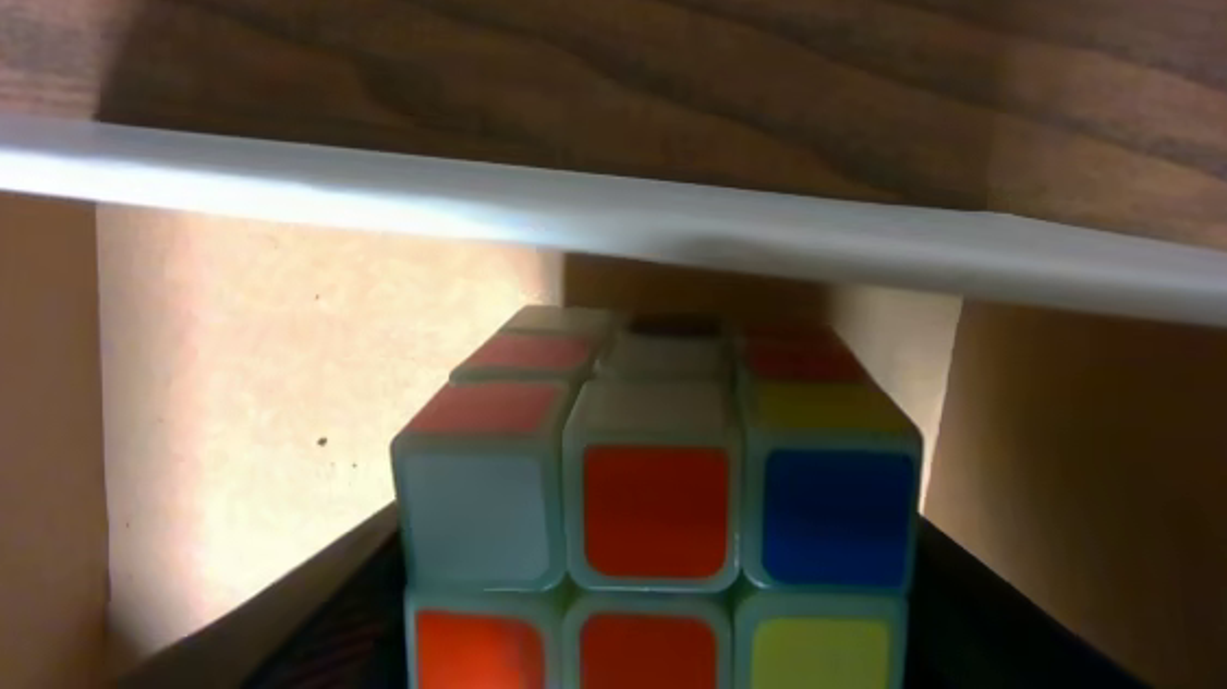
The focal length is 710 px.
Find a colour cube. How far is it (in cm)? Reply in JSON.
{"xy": [650, 441], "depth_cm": 7.2}
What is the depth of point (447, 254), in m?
0.145
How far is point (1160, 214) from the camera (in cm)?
13.7
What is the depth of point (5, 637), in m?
0.131
